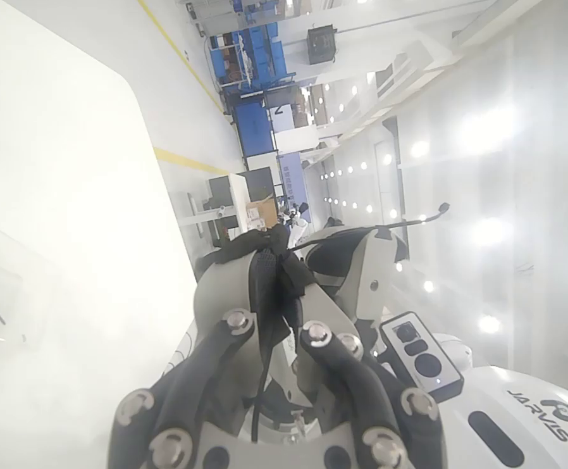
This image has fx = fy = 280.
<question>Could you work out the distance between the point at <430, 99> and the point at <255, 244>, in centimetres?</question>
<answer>That's roughly 590.8 centimetres.</answer>
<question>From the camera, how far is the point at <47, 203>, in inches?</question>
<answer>I'd estimate 14.7 inches.</answer>
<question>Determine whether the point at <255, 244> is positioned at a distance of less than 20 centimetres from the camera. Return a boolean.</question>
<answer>True</answer>
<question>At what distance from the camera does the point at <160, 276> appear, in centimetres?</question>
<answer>Looks like 62.3 centimetres.</answer>
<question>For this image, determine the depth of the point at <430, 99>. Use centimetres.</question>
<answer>It's about 499.7 centimetres away.</answer>
